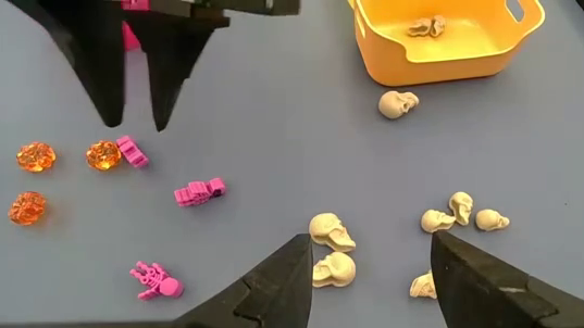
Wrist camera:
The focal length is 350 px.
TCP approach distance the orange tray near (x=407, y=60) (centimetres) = 20.9
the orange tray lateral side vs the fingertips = right
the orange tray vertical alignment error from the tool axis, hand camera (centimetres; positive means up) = +5.7
